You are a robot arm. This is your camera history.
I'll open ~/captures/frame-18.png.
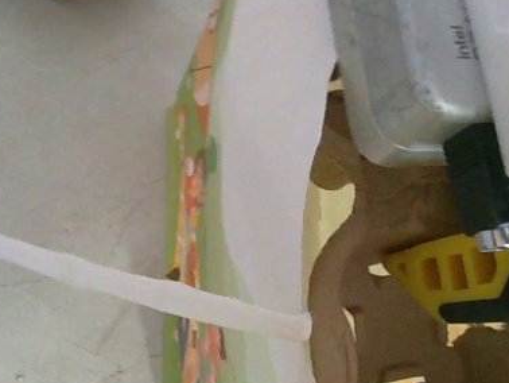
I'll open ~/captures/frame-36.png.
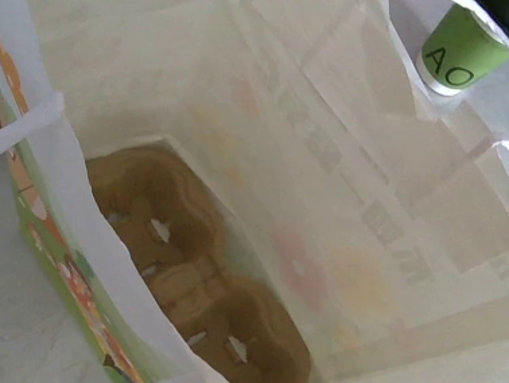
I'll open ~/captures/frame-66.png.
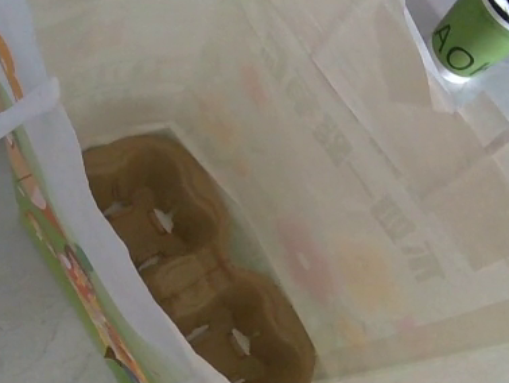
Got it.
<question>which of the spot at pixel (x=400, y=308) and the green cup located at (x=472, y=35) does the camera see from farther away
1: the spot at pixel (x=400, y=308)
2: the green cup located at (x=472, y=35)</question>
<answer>2</answer>
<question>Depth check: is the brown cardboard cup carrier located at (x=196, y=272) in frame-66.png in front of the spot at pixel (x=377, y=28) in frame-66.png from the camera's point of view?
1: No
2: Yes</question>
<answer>1</answer>
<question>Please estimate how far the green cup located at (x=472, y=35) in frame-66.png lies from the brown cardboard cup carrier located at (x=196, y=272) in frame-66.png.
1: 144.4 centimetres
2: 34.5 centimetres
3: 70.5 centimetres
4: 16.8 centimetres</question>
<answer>2</answer>
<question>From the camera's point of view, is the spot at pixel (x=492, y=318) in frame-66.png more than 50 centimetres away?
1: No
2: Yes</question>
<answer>1</answer>
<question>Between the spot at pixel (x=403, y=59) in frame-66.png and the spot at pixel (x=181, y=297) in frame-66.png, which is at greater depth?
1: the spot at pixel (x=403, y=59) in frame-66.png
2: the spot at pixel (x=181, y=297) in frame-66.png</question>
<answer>2</answer>
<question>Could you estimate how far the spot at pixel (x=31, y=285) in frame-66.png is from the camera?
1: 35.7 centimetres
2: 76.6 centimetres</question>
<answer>1</answer>
